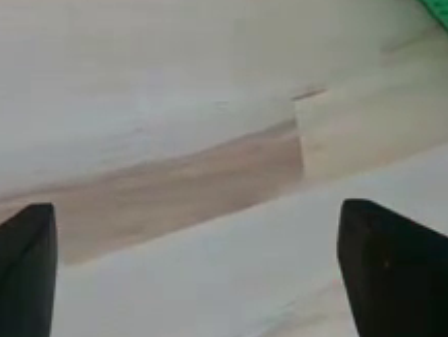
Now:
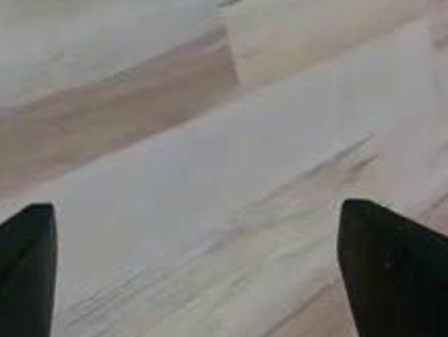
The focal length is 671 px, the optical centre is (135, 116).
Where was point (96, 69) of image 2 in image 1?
[172, 147]
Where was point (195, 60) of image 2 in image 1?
[265, 149]
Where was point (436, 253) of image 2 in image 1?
on the gripper
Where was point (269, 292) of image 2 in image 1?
out of view
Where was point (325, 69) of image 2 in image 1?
[389, 170]
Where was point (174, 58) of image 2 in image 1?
[246, 145]
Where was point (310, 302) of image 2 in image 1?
out of view
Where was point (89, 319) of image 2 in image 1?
out of view
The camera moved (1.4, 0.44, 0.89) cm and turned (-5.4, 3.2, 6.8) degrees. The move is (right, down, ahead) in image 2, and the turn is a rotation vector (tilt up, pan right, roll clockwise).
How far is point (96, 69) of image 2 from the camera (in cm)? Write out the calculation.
Match in image 1: (172, 147)
Lens distortion: small
Corrected for the turn = (172, 147) rotated by (5.4, -3.2, -6.8) degrees = (134, 81)
Parallax in x = 134 - 96 = 38 px
Pixels from centre = 134 - 135 = -1 px
Depth = (focal length * move right - pixels from centre * move ahead) / parallax = (671 * 1.4 - (-1) * 0.89) / 38 = (939.4 - (-0.89)) / 38 = 940.29 / 38 = 24.7 cm
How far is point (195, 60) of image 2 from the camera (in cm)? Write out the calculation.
Match in image 1: (265, 149)
Lens distortion: small
Corrected for the turn = (265, 149) rotated by (5.4, -3.2, -6.8) degrees = (226, 73)
Parallax in x = 226 - 195 = 31 px
Pixels from centre = 226 - 135 = 91 px
Depth = (focal length * move right - pixels from centre * move ahead) / parallax = (671 * 1.4 - 91 * 0.89) / 31 = (939.4 - 80.99) / 31 = 858.41 / 31 = 27.7 cm
